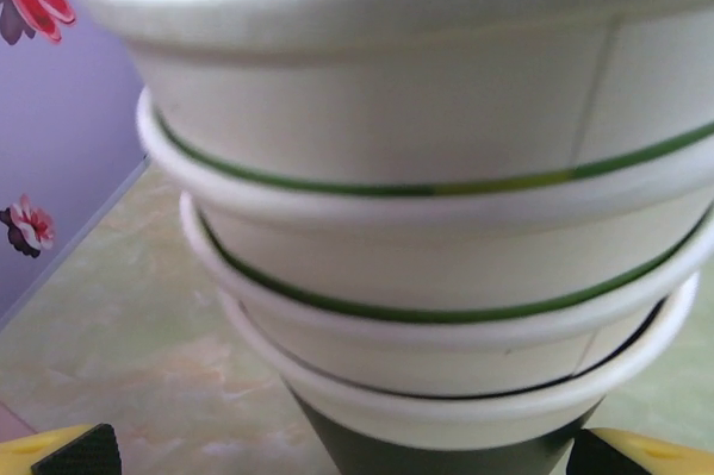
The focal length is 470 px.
| distance, fingertips to the top lid near (231, 19) | 3 inches |
| fingertips → the cup near (446, 470) | 1 inch |
